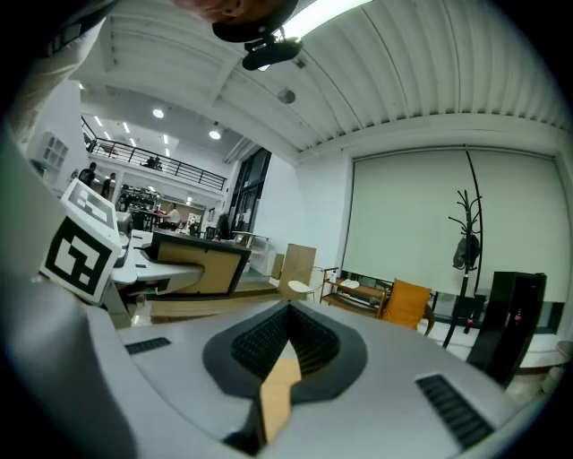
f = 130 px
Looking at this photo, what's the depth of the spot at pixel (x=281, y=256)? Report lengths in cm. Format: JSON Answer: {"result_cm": 262.8}
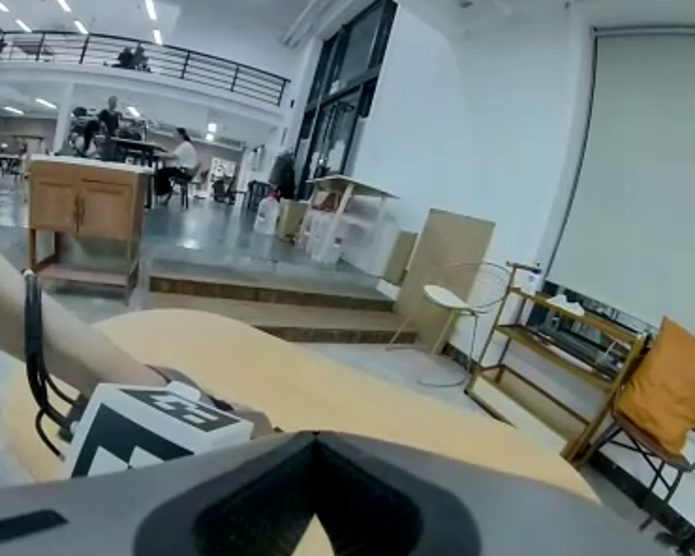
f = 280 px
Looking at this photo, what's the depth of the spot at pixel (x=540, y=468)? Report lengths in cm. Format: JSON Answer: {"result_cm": 43.9}
